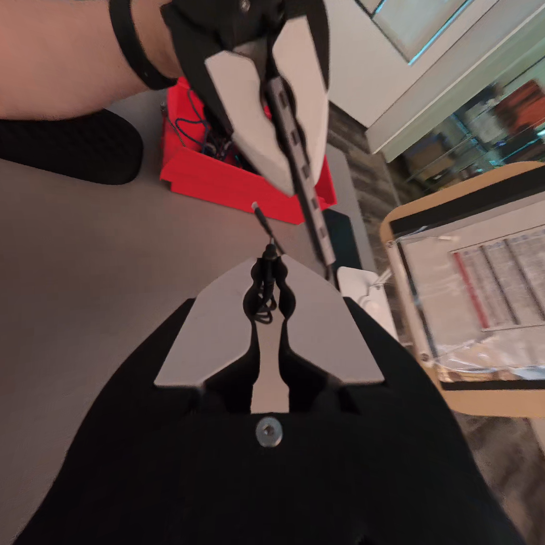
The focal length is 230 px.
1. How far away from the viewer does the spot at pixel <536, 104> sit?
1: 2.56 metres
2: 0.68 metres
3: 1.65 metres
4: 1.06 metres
1
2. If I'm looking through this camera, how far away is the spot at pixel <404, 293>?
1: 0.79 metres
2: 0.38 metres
2
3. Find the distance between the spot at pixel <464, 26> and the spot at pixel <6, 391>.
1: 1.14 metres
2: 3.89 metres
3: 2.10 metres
2
